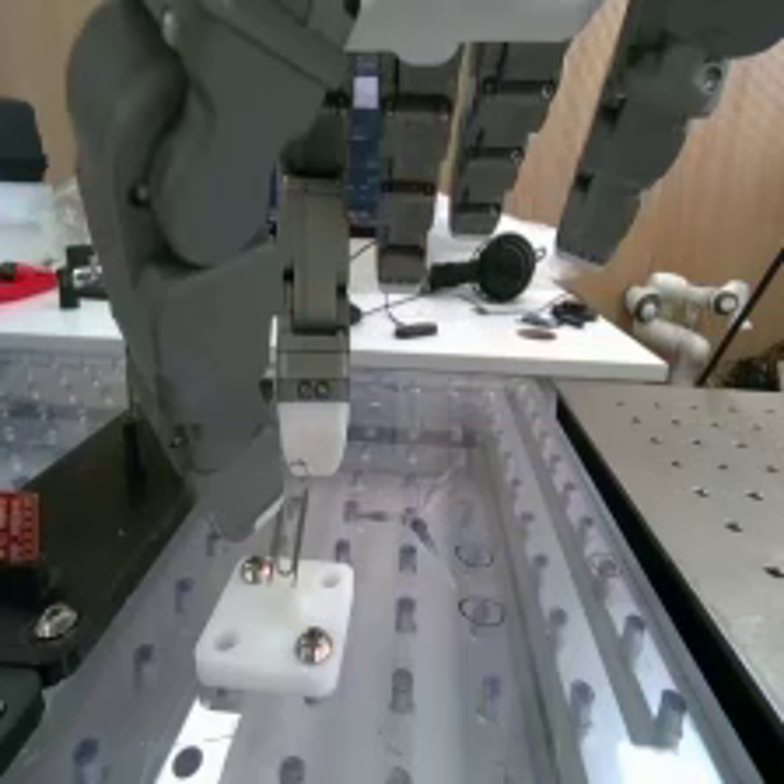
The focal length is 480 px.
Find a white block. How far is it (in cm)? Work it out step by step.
Pixel: (250, 642)
Edges: (210, 619), (343, 632)
Size in the image = √((343 - 210)² + (632 - 619)²) = 134 px
Physical size ≈ 3.8 cm
Depth = focal length · physical size / size in the image = 480 · 3.8 / 134 = 13.6 cm
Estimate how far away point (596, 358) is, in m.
0.635
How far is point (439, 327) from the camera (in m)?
0.749
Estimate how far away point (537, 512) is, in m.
0.206
